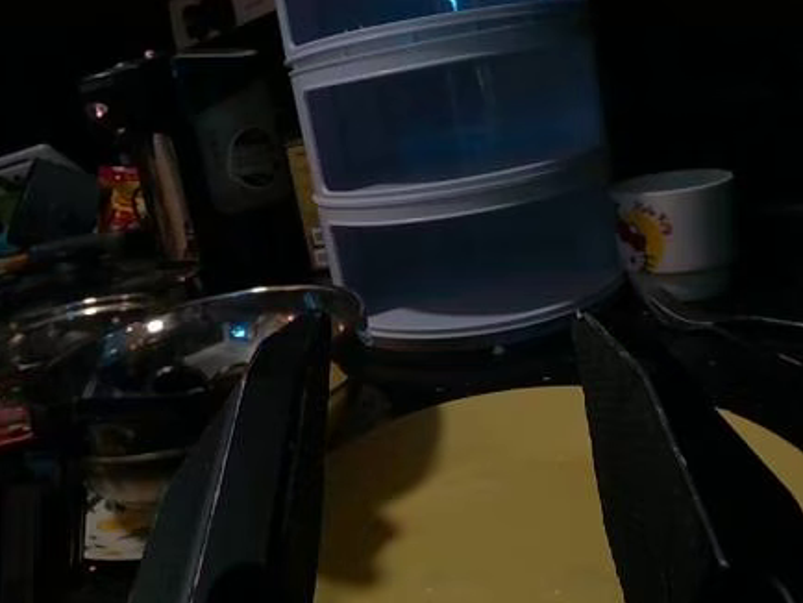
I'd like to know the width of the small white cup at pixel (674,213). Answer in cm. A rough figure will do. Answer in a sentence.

I'd estimate 7cm.

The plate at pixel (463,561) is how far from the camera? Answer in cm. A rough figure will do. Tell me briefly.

Looks like 28cm.

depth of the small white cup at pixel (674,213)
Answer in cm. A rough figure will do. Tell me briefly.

50cm, roughly.

